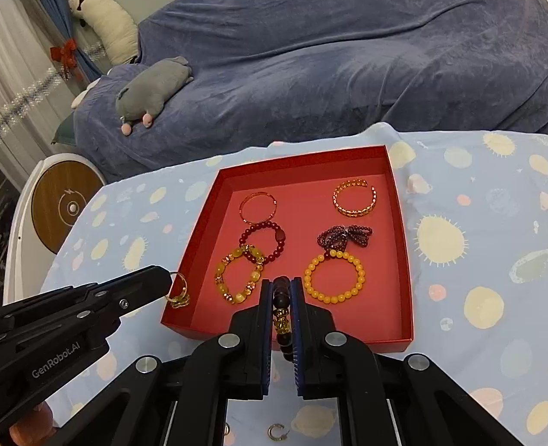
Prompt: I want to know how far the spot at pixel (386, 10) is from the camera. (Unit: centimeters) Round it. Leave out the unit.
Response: 78

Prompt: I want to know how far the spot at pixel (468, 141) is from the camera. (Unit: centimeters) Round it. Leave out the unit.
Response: 33

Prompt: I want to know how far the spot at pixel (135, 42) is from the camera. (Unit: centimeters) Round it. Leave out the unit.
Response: 128

